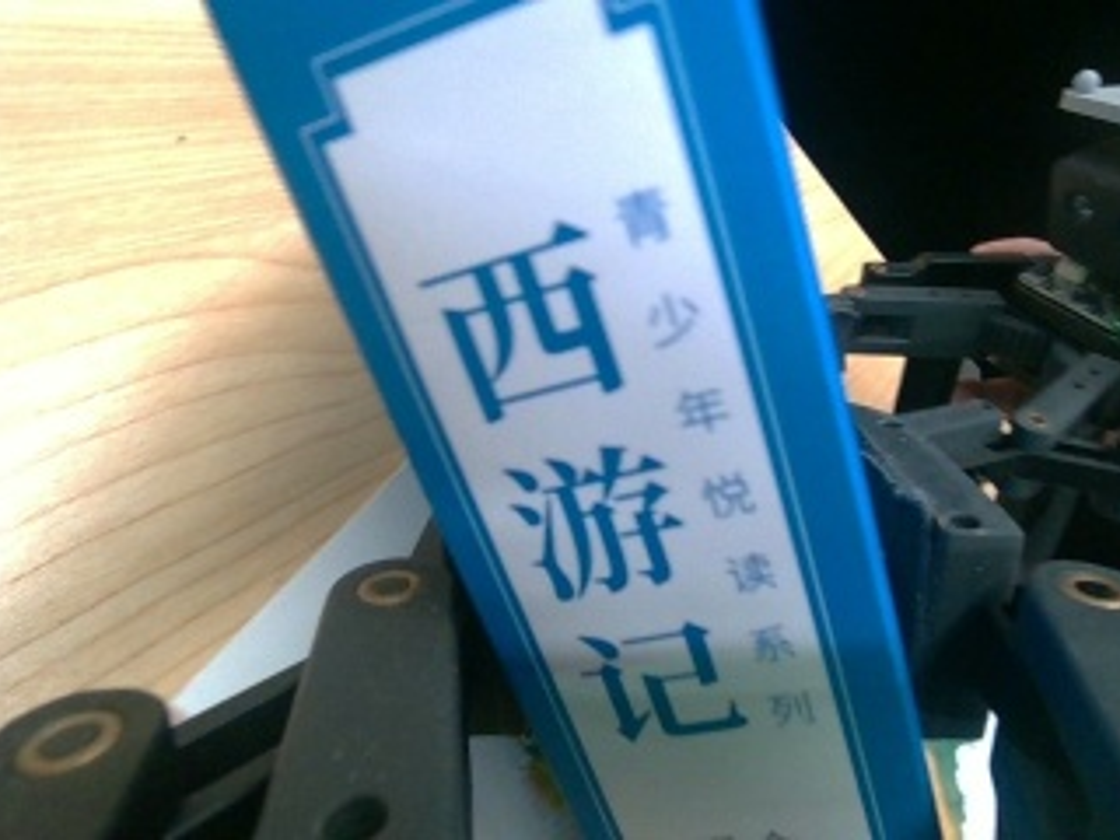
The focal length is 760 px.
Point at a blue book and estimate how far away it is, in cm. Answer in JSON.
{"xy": [526, 148], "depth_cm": 5.3}
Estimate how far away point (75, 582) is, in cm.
12.9
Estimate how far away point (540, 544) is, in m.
0.067
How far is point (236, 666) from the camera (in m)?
0.139
